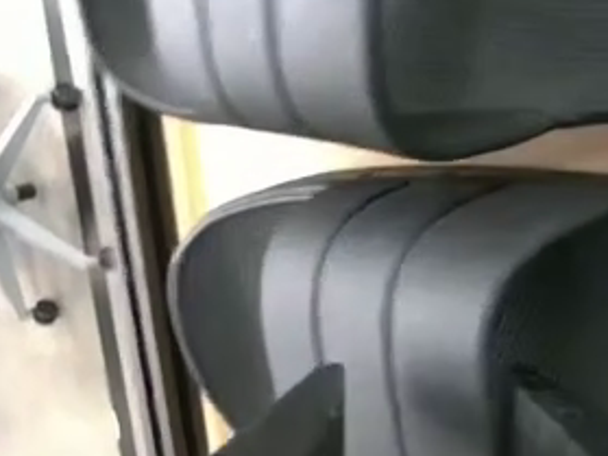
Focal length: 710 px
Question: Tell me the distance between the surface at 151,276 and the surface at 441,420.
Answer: 8.0 inches

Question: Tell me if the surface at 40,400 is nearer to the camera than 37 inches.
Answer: No

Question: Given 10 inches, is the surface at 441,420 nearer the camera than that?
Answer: Yes

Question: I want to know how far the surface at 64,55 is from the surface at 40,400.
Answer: 45.6 inches

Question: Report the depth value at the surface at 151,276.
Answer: 11.6 inches

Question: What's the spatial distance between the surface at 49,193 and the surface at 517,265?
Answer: 77.5 inches

